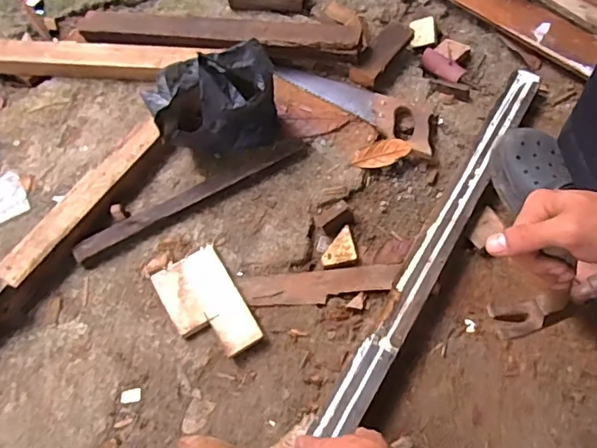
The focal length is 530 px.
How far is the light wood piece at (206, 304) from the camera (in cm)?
79.5
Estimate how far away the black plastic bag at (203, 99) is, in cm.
87.3
